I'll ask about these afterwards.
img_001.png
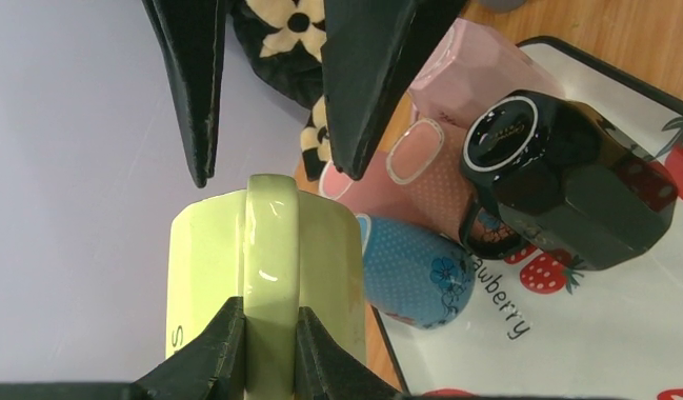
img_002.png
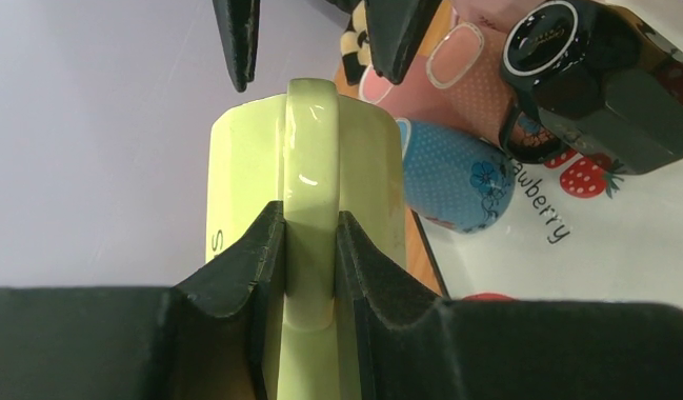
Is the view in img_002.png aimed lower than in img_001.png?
Yes
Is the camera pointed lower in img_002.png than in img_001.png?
Yes
